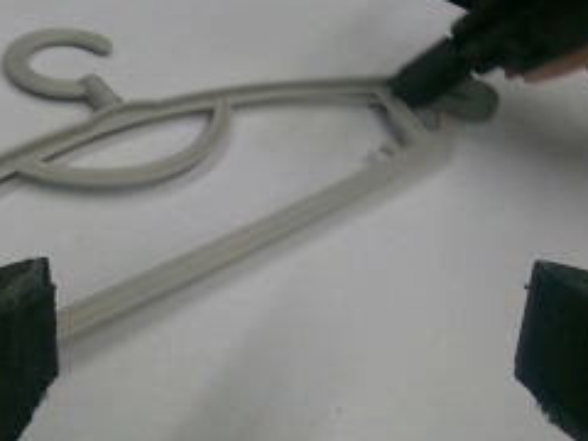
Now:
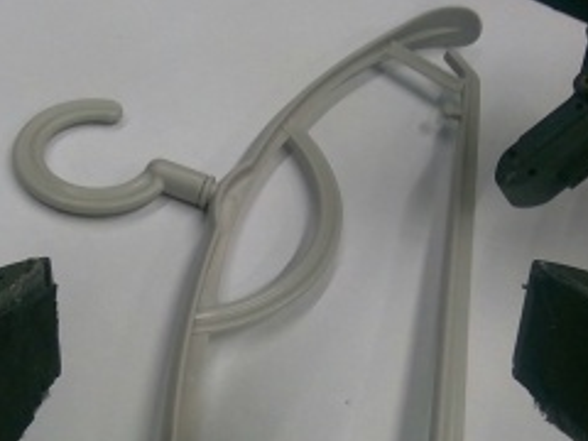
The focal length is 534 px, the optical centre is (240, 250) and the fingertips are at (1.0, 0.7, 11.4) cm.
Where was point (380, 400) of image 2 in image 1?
[368, 406]
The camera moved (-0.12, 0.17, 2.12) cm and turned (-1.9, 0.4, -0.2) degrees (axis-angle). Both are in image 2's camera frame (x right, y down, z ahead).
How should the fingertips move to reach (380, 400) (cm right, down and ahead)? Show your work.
Same point in image 1: (368, 406)
Lens distortion: small
With the camera's turn undone = (368, 406) rotated by (1.9, -0.4, 0.2) degrees = (362, 387)
Parallax in x = 362 - 380 = -18 px
Pixels from centre = 362 - 240 = 122 px
Depth = (focal length × move right - pixels from centre × move ahead) / parallax = (534 × (-0.12) - 122 × 2.12) / (-18) = (-64.08 - 258.64) / (-18) = -322.72 / (-18) = 17.9 cm
Right of the camera = (x - centre x) × depth / focal length = (380 - 240) × 17.9 / 534 = 4.7 cm
Down from the camera = (y - centre y) × depth / focal length = (400 - 250) × 17.9 / 534 = 5.0 cm
From the fingertips = (right, down, depth) - fingertips = (4.7, 5.0, 17.9) - (1.0, 0.7, 11.4) = (3.7, 4.3, 6.5) cm
Between the fingers? no
